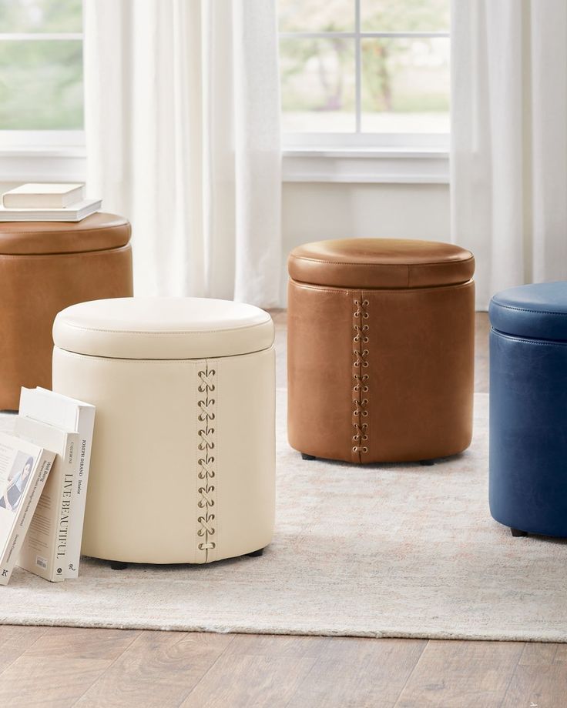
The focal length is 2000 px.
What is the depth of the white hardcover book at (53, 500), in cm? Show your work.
Edge pixels: (45, 424), (45, 579)
Actual size ≈ 26.7 cm
Apparent size = 579 − 424 = 155 px
Depth = focal length × actual size / apparent size = 2000 × 26.7 / 155 = 344.5 cm
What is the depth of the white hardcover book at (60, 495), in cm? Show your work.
Edge pixels: (60, 394), (41, 577)
Actual size ≈ 31.8 cm
Apparent size = √((60 − 41)² + (577 − 394)²) = 184 px
Depth = focal length × actual size / apparent size = 2000 × 31.8 / 184 = 345.7 cm
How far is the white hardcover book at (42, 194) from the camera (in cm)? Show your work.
Edge pixels: (2, 196), (84, 196)
Actual size ≈ 22.2 cm
Apparent size = 84 − 2 = 82 px
Depth = focal length × actual size / apparent size = 2000 × 22.2 / 82 = 541.5 cm
